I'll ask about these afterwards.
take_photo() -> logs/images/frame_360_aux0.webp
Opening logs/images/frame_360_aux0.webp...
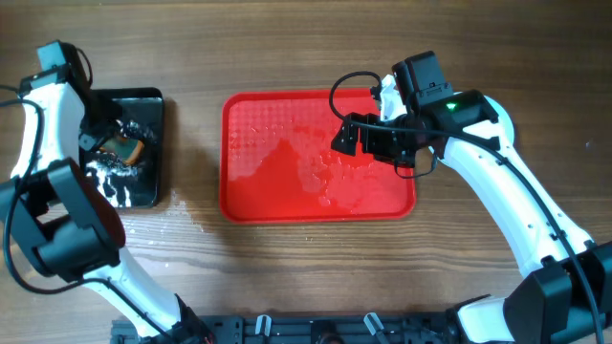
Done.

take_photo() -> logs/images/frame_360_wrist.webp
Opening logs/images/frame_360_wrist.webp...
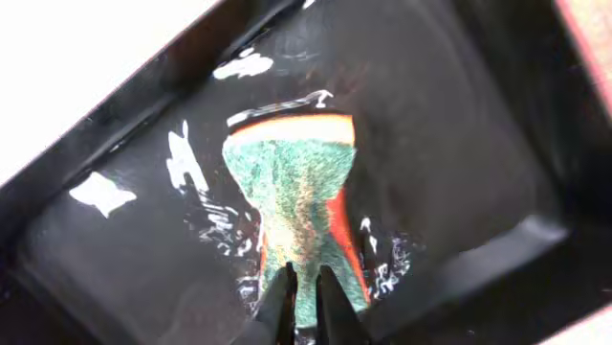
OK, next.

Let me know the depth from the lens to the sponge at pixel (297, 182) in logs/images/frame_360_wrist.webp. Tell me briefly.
That's 121 millimetres.
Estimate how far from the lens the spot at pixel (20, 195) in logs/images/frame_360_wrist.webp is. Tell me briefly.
135 millimetres, roughly.
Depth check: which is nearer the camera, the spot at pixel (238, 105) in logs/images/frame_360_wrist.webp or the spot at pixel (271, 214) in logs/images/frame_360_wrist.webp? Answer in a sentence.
The nearer one is the spot at pixel (271, 214) in logs/images/frame_360_wrist.webp.
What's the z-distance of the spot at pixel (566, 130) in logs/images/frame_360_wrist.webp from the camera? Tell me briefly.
About 133 millimetres.
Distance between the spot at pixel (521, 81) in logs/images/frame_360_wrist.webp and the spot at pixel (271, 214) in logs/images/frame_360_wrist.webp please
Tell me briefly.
Roughly 125 millimetres in a straight line.
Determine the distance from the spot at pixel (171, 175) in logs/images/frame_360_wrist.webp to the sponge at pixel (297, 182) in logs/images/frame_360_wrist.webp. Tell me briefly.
Just about 71 millimetres.
